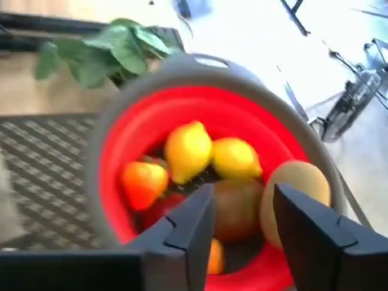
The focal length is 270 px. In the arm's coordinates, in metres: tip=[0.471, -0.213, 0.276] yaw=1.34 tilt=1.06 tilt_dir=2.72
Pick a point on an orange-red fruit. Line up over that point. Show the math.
Orange-red fruit: at (143, 181)
Going straight down, the gripper lands at: (179, 270)
Offset right in the picture ≈ -0.043 m
Offset up in the picture ≈ 0.047 m
Picture right, in the arm's axes = (cos(yaw), sin(yaw)) = (cos(1.34), sin(1.34)) = (0.229, 0.973)
Picture up, in the arm's axes = (-sin(yaw), cos(yaw)) = (-0.973, 0.229)
Move = offset right · picture right + offset up · picture up = -0.043 · (0.229, 0.973) + 0.047 · (-0.973, 0.229) = (-0.056, -0.031) m
Goal = tip + move = (0.471, -0.213) + (-0.056, -0.031) = (0.415, -0.244) m
Length of the move = √((-0.056)² + (-0.031)²) = 0.064 m
Already lined up (within 0.02 m)? 0.064 ≥ 0.02, so no
